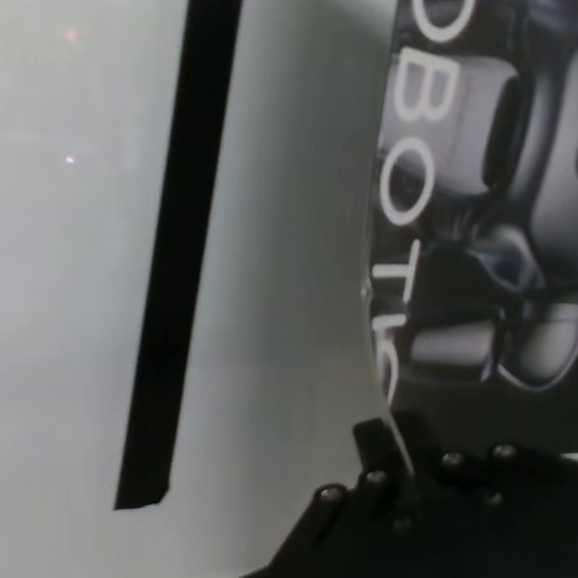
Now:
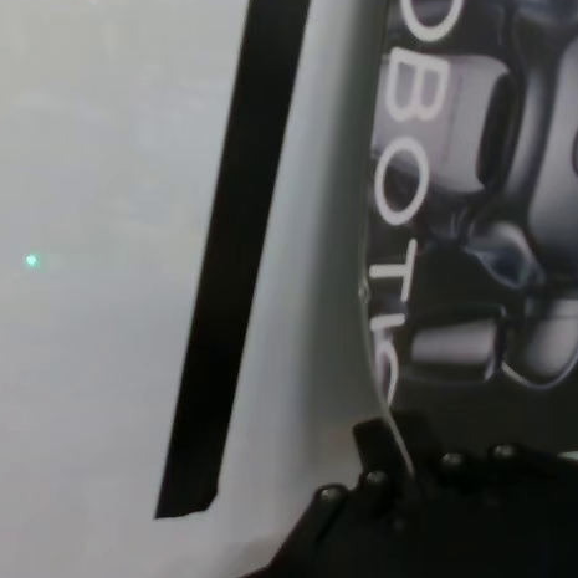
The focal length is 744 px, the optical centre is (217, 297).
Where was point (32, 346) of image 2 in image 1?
[3, 365]
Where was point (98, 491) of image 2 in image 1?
[63, 486]
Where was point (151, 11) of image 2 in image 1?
[93, 95]
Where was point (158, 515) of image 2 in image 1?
[117, 506]
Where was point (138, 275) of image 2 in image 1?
[91, 305]
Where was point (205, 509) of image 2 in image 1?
[159, 502]
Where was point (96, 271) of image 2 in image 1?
[55, 303]
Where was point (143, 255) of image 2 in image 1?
[95, 288]
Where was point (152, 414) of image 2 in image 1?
[108, 421]
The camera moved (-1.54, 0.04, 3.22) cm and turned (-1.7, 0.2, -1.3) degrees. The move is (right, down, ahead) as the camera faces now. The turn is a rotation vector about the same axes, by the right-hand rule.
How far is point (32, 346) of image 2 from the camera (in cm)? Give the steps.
In image 1: (3, 365)
Lens distortion: small
With the camera's turn undone = (3, 365) rotated by (1.7, -0.2, 1.3) degrees = (-1, 338)
Parallax in x = -1 - 32 = -33 px
Pixels from centre = -1 - 217 = -218 px
Depth = (focal length * move right - pixels from centre * move ahead) / parallax = (744 * (-1.54) - (-218) * 3.22) / (-33) = (-1145.76 - (-701.96)) / (-33) = -443.8 / (-33) = 13.4 cm
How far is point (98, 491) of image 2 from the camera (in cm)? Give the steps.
In image 1: (63, 486)
Lens distortion: small
With the camera's turn undone = (63, 486) rotated by (1.7, -0.2, 1.3) degrees = (57, 459)
Parallax in x = 57 - 98 = -41 px
Pixels from centre = 57 - 217 = -160 px
Depth = (focal length * move right - pixels from centre * move ahead) / parallax = (744 * (-1.54) - (-160) * 3.22) / (-41) = (-1145.76 - (-515.2)) / (-41) = -630.56 / (-41) = 15.4 cm
